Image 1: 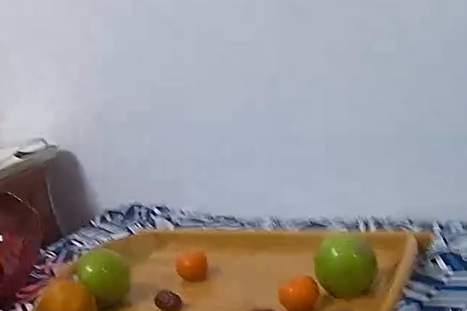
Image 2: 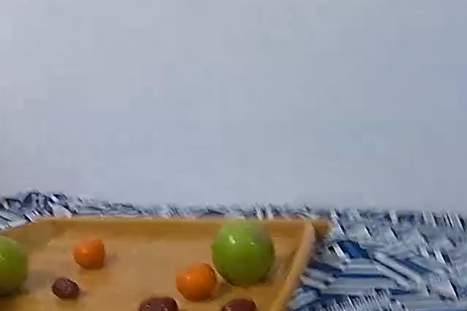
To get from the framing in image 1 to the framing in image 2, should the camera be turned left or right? right
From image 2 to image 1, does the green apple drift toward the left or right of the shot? right
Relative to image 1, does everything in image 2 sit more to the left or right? left
